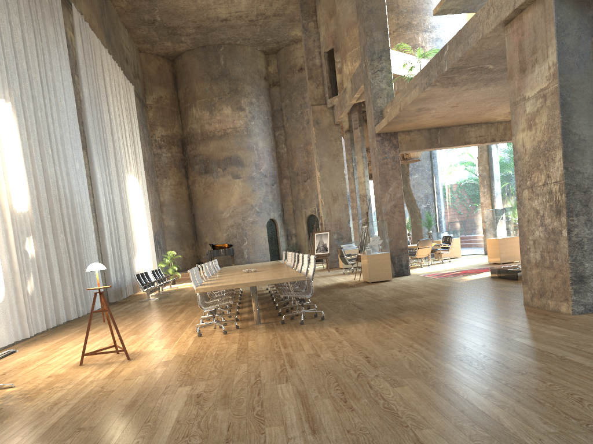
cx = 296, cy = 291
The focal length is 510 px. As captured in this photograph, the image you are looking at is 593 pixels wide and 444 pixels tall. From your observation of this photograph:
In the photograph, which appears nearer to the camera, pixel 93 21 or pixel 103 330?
pixel 103 330

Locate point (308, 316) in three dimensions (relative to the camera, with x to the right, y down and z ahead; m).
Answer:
(0.21, 0.43, 8.51)

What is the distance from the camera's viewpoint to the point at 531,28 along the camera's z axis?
20.8 ft

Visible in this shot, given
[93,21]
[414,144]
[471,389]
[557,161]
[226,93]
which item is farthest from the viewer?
[226,93]

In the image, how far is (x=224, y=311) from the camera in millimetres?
10426

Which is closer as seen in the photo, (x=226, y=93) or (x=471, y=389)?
(x=471, y=389)

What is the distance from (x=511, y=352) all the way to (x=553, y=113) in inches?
126

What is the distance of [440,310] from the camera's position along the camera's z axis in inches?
302

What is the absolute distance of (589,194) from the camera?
20.0 ft

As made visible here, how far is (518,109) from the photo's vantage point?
270 inches

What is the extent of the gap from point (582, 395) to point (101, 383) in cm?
450

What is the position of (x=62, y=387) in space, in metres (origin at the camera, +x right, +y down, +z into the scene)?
(-2.52, 1.04, 5.47)

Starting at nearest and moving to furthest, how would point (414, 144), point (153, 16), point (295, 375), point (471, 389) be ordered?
point (471, 389) → point (295, 375) → point (414, 144) → point (153, 16)

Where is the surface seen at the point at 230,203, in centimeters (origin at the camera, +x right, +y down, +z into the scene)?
(-342, -456, 2647)

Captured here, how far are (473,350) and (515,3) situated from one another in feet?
14.7

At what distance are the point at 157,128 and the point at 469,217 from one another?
22.1 metres

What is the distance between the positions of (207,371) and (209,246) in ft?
73.1

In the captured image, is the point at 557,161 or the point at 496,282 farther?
the point at 496,282

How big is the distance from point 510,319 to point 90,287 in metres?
10.4

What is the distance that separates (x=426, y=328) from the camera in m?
6.44

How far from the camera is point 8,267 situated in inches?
347

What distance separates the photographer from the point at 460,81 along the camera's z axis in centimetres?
935

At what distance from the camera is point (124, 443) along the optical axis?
3569 mm
